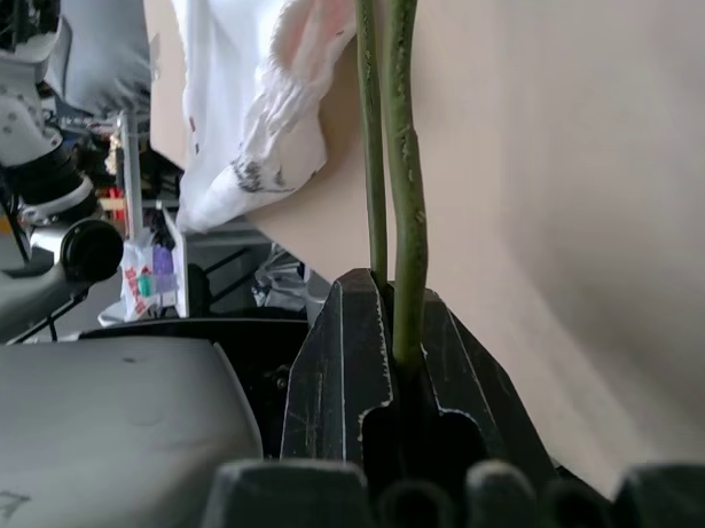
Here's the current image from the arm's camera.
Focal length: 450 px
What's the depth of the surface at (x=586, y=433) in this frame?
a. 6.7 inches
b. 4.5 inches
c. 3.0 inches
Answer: b
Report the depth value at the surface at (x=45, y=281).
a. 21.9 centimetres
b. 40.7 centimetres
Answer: b
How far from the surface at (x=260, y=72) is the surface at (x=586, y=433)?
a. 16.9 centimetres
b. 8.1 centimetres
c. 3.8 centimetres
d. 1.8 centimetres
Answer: a
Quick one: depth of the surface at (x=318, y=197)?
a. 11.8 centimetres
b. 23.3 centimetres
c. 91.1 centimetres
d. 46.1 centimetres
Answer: b
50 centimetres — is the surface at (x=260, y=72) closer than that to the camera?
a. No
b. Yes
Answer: b
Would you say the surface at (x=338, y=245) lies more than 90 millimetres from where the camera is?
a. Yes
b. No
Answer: a
